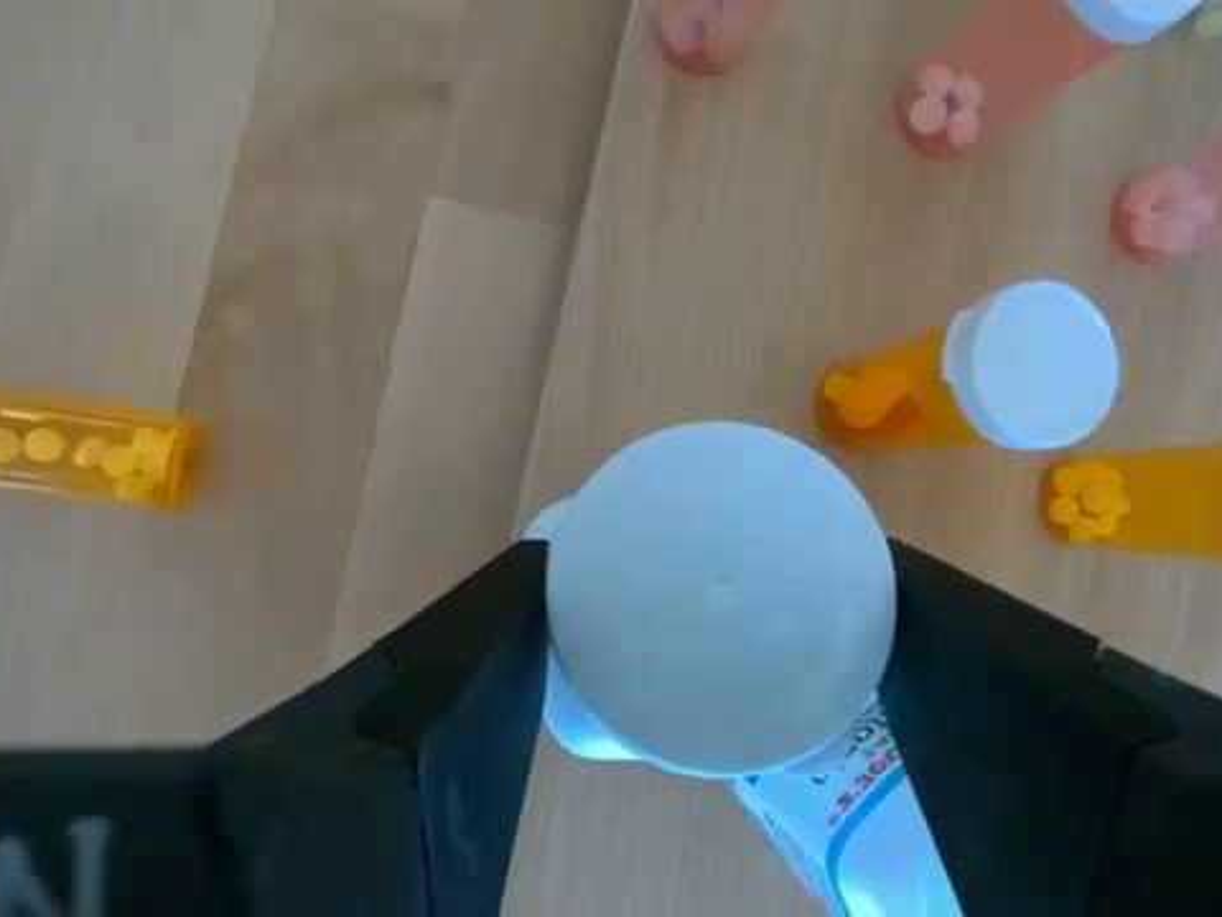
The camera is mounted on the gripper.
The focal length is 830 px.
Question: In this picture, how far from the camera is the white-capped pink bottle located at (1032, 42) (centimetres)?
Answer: around 15.5 cm

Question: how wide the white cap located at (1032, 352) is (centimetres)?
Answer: around 2.5 cm

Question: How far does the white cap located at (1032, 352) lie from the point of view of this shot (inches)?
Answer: around 4.9 in

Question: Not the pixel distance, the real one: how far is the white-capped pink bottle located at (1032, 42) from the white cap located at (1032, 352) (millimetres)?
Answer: around 71 mm

